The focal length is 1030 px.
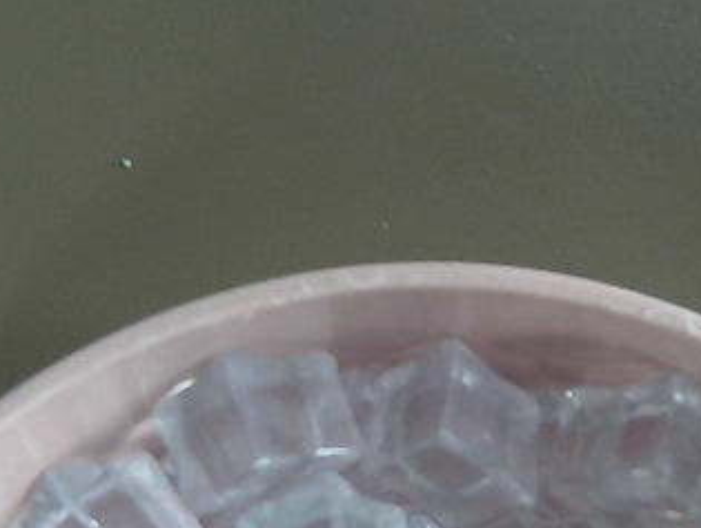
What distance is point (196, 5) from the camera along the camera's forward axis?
251mm

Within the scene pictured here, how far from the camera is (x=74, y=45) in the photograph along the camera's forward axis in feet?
0.830

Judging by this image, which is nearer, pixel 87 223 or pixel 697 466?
pixel 697 466

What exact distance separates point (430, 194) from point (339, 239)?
2.4 cm

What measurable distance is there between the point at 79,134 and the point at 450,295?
134mm

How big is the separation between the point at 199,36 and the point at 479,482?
13.5 cm

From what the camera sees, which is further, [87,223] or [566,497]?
[87,223]

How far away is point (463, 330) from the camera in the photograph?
15.5 centimetres

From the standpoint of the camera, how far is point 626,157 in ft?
0.781

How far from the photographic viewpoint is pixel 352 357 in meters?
0.164

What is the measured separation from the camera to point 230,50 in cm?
25.0

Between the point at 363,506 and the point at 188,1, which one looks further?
the point at 188,1

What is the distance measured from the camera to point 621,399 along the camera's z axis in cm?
15.9

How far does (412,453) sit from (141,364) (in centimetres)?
4.5

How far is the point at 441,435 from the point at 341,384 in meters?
0.018

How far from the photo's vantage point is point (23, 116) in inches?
9.93

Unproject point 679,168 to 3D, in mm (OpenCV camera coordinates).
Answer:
(77, -23, 237)

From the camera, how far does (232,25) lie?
250mm

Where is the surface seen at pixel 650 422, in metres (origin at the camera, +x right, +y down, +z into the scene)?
(0.047, 0.025, 0.157)

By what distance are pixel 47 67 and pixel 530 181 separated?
0.379 ft

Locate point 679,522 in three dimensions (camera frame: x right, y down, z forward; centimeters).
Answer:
(5.3, 4.1, 15.8)
